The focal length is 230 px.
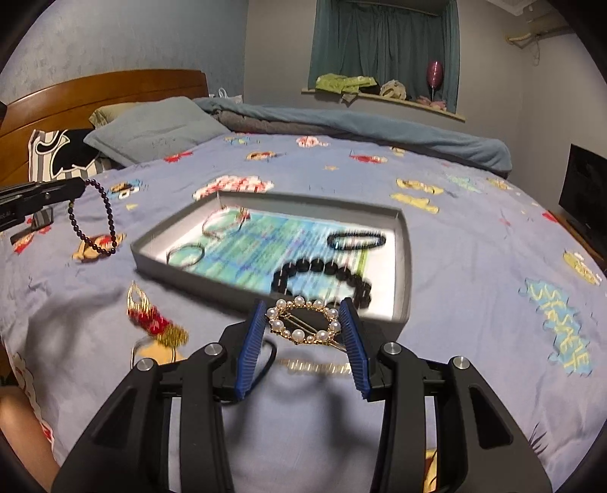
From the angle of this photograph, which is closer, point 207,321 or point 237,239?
point 207,321

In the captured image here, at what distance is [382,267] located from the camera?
0.794 feet

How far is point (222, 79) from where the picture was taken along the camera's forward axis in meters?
1.648

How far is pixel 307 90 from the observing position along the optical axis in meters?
1.904

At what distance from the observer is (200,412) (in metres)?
0.048

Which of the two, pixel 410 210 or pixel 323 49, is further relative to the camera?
pixel 323 49

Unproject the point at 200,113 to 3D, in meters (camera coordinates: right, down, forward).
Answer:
(-0.555, -0.751, 1.048)

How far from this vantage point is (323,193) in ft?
1.398

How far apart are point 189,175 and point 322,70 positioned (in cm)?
214.9

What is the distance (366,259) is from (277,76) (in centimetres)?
243.2

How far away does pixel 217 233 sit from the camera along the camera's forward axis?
1.015 feet

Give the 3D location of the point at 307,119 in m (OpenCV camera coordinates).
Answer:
(0.035, -0.661, 1.065)

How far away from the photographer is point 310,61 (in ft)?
5.672

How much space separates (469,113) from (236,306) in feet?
8.211

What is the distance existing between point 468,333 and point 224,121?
55.34 inches

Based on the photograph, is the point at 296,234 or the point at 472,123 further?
the point at 472,123

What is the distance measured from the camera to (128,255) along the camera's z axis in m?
0.258

